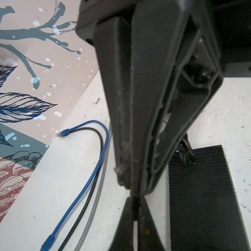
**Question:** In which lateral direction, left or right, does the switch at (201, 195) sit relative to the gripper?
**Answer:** right

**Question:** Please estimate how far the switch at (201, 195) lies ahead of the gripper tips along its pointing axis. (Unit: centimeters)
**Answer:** 3.8

